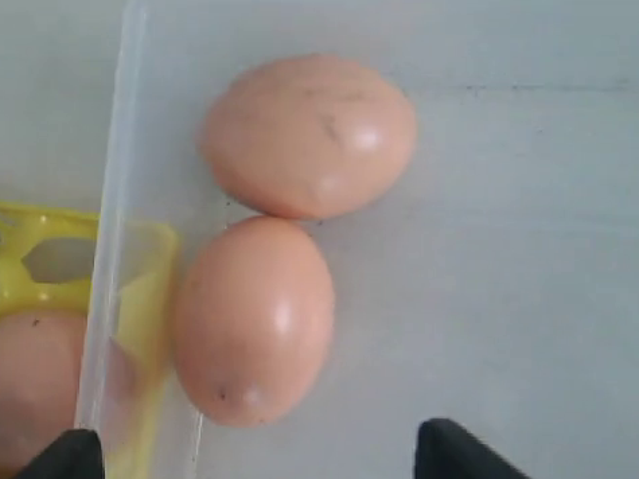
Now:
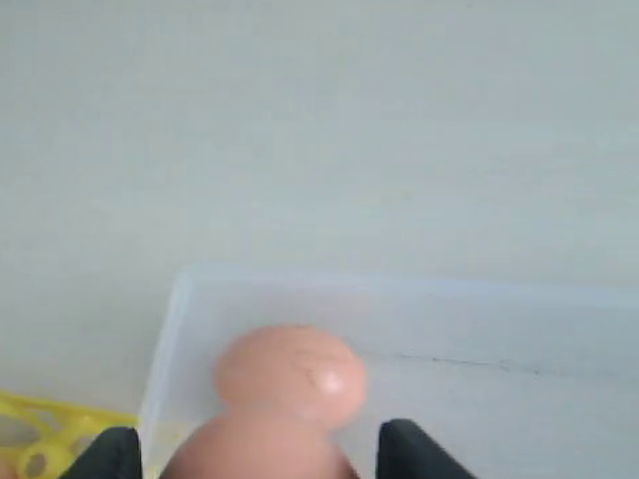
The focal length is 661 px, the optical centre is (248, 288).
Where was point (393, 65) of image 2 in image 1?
out of view
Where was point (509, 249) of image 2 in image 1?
out of view
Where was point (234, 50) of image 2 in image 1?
out of view
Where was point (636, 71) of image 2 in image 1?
out of view
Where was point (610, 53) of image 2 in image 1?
out of view
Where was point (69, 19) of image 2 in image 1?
out of view
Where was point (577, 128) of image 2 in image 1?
out of view
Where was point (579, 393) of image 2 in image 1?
out of view
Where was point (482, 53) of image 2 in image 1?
out of view
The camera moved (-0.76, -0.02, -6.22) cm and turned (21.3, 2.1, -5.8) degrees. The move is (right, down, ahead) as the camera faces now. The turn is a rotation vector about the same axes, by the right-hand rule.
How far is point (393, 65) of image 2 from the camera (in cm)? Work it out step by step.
Same point in image 1: out of view, so can't triangulate
Depth by eye ≈ 30.8 cm
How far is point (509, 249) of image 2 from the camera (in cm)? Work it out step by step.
Same point in image 1: out of view, so can't triangulate
Depth by eye ≈ 26.1 cm
